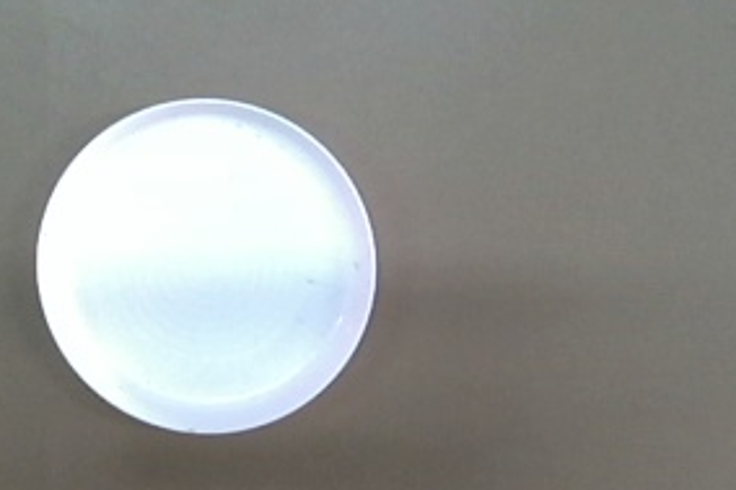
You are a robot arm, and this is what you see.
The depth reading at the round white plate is 56.6 cm.
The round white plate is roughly 18.6 cm across.
